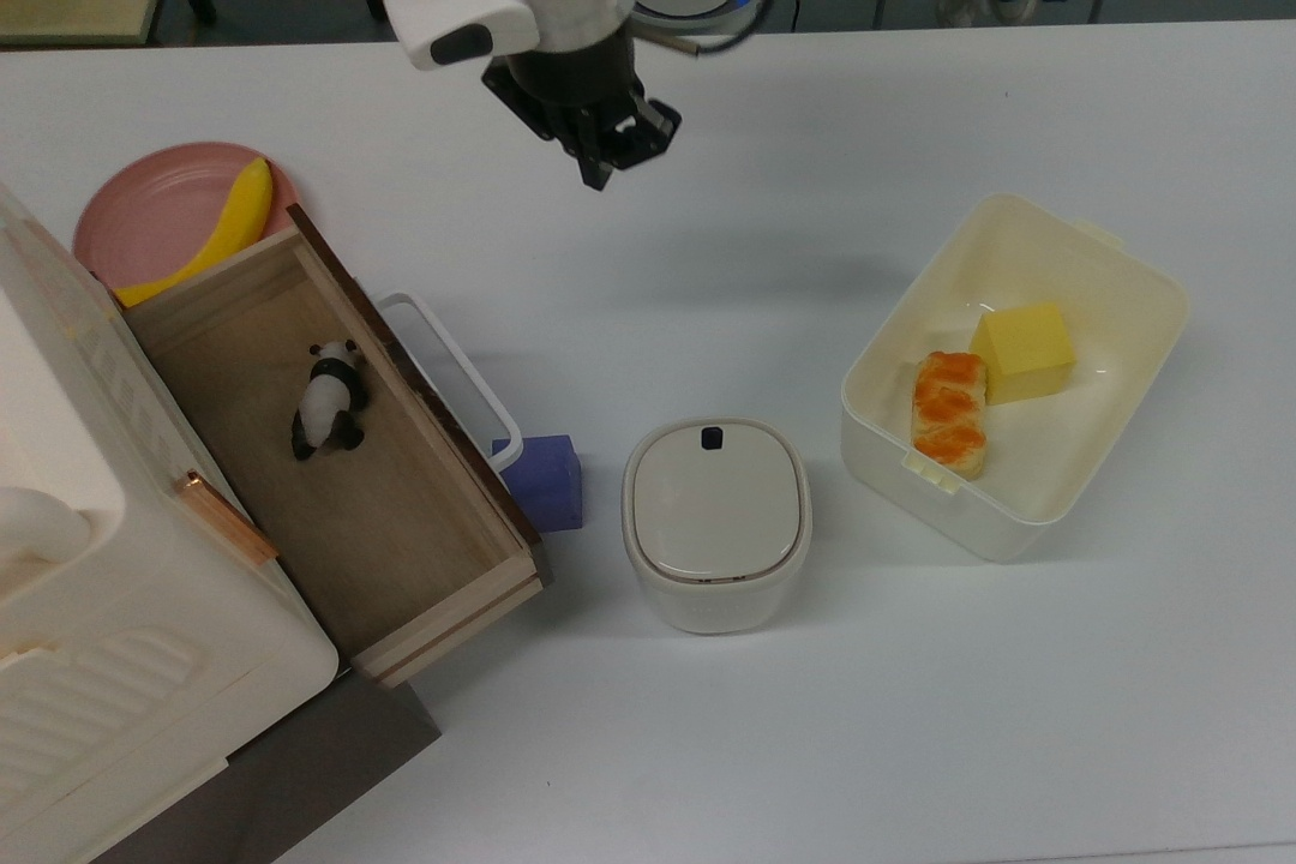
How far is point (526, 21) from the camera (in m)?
0.525
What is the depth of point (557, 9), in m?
0.523
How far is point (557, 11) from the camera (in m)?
0.524
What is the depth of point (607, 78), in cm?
59.7
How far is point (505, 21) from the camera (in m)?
0.525
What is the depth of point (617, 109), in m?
0.633
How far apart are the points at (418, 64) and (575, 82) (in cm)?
8.6
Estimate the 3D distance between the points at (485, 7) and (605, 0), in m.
0.059
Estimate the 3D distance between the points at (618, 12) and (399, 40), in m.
0.110
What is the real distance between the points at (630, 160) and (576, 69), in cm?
10.7
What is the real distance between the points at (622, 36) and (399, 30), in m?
0.118
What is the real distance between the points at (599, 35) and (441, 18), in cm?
7.8
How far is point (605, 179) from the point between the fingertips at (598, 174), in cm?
1.6
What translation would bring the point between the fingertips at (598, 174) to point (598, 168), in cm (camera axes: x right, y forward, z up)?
0.4, -2.5, -0.2
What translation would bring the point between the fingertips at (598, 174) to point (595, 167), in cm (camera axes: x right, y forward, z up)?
0.3, -2.8, -0.2
